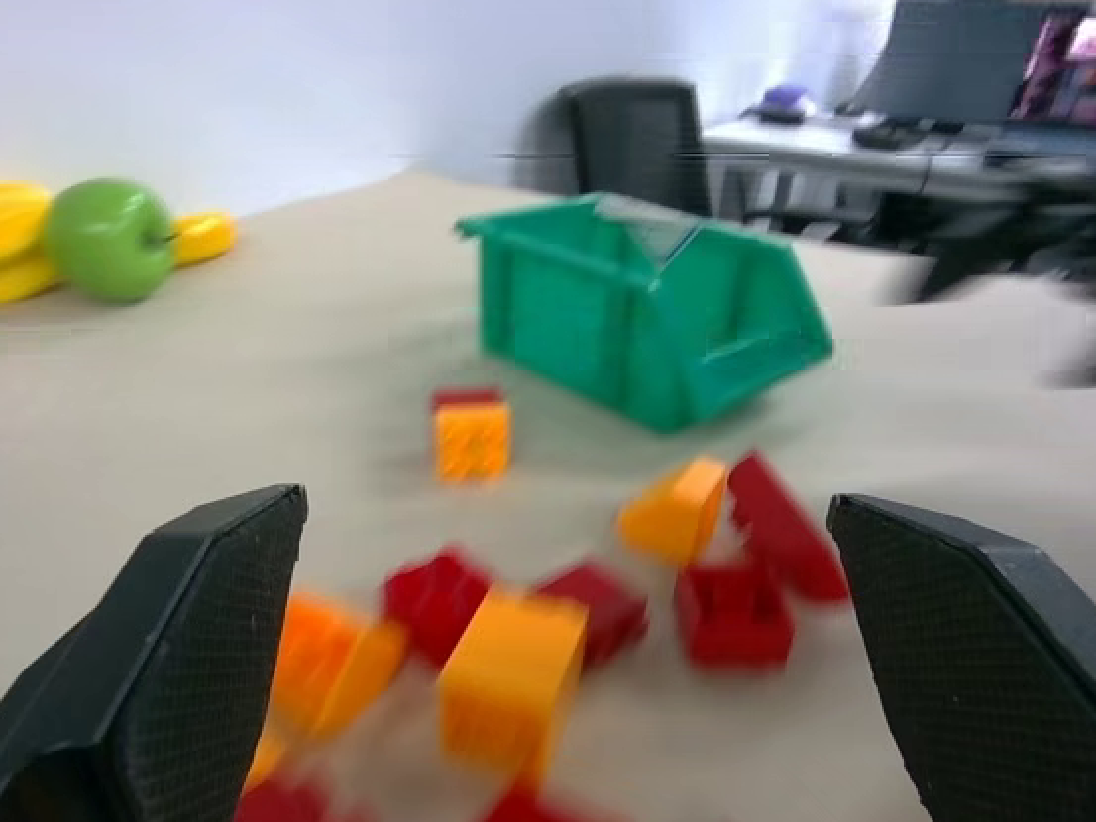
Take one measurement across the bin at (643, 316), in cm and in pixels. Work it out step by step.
Real size ≈ 19.7 cm
Endpoints: (480, 280), (826, 357)
Size in pixels = √((826 − 480)² + (357 − 280)²) = 354 px
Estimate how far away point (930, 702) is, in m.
0.078
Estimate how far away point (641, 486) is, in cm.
35.6
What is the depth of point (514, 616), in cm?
22.4
